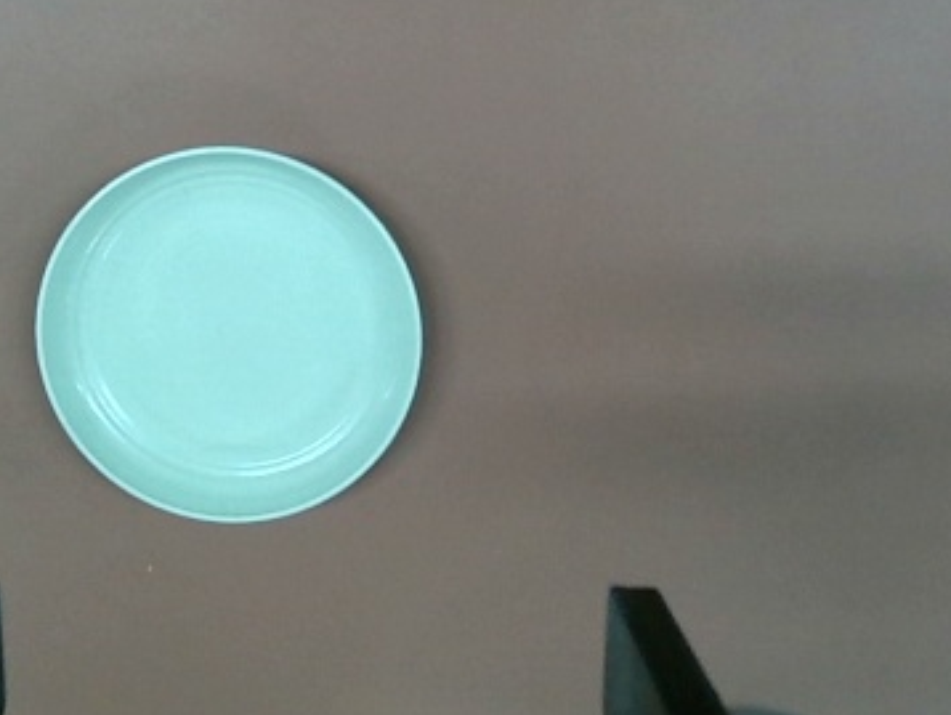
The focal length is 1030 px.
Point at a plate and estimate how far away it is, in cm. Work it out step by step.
Location: (229, 312)
Edges: (38, 334), (421, 334)
Size in pixels = 421 - 38 = 383 px
Physical size: about 19.9 cm
Depth = focal length * physical size / size in pixels = 1030 * 19.9 / 383 = 53.5 cm
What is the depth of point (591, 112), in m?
0.531
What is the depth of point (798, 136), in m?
0.531
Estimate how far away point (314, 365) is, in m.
0.549
